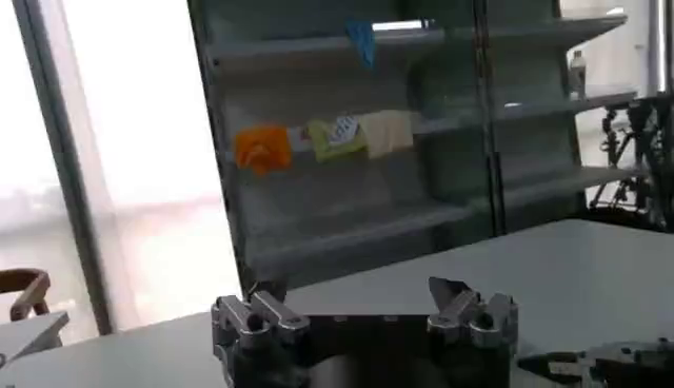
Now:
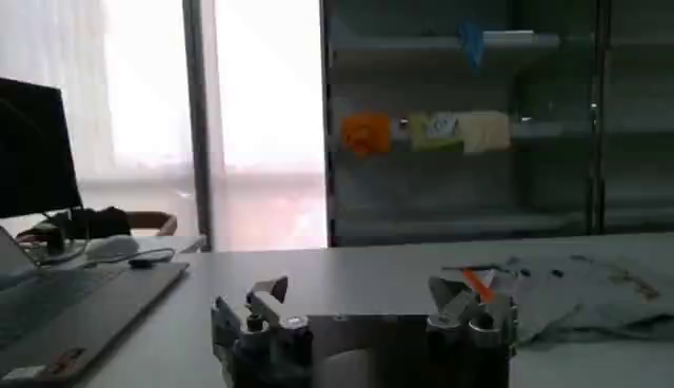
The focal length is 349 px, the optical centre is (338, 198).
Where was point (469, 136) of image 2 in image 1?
[372, 139]
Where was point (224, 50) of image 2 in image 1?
[83, 63]
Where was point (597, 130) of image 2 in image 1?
[488, 120]
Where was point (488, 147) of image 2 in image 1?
[392, 148]
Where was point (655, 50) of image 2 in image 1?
[524, 40]
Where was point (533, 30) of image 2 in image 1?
[421, 21]
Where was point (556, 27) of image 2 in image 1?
[441, 22]
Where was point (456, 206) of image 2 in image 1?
[371, 207]
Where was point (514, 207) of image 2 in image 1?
[426, 200]
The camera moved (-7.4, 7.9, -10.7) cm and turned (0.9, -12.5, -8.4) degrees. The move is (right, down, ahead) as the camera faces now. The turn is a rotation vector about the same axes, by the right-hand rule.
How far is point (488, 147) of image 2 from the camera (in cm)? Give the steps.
Same point in image 1: (392, 148)
Lens distortion: small
With the camera's turn undone = (392, 148) rotated by (-0.9, 12.5, 8.4) degrees = (481, 165)
Shift in y = 165 - 147 = 18 px
Pixels from centre = 165 - 198 = -33 px
Depth = (focal length * move down - pixels from centre * move ahead) / shift = (349 * 7.9 - (-33) * (-10.7)) / 18 = (2757.1 - 353.1) / 18 = 2404 / 18 = 133.6 cm
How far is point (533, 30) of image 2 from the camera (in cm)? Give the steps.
Same point in image 1: (421, 21)
Lens distortion: small
With the camera's turn undone = (421, 21) rotated by (-0.9, 12.5, 8.4) degrees = (534, 33)
Shift in y = 33 - 30 = 3 px, too small to triangulate
Depth ≈ 150.4 cm
